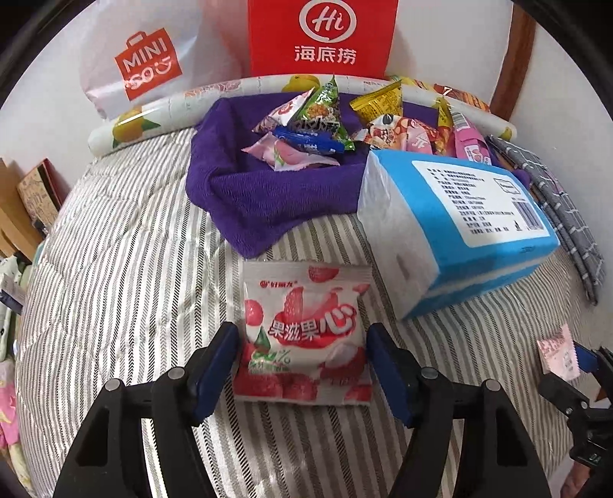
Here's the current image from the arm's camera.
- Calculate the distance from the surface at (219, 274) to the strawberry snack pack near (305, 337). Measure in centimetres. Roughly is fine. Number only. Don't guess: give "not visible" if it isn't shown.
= 7
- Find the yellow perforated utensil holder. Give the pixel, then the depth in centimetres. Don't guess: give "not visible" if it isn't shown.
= not visible
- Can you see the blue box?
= yes
